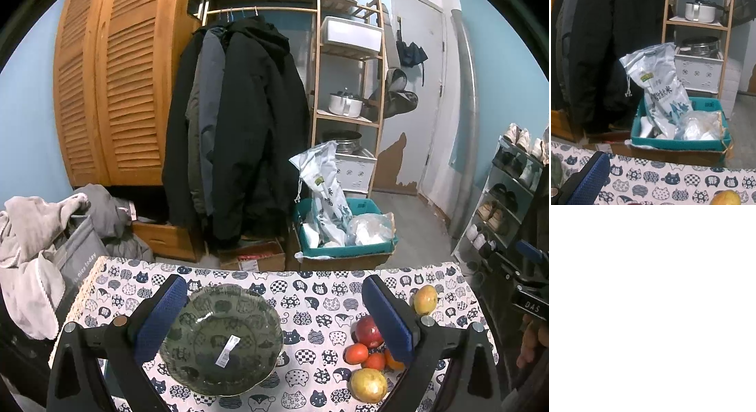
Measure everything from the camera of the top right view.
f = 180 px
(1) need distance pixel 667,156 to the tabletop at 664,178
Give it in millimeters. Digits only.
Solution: 193
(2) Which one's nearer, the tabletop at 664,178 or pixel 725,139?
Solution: tabletop at 664,178
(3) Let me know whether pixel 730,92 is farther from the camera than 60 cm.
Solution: Yes
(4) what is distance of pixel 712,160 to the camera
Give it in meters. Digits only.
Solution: 0.635
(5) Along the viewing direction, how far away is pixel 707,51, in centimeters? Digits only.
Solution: 85.7
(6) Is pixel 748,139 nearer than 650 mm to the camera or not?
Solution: No
